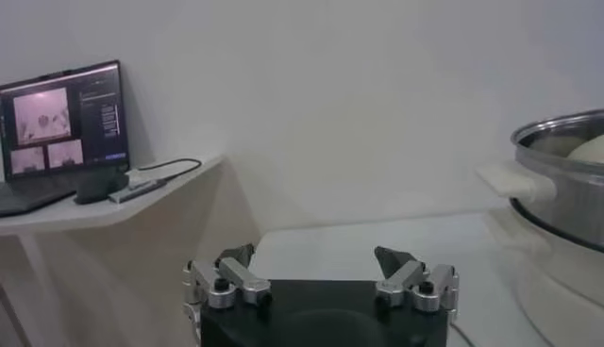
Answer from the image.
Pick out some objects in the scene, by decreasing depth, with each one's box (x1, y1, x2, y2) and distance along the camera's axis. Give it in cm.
black laptop: [0, 61, 129, 216], 76.1 cm
black computer mouse: [75, 169, 129, 205], 48.2 cm
white round food: [568, 135, 604, 163], 37.0 cm
white electric pot: [489, 208, 604, 347], 29.7 cm

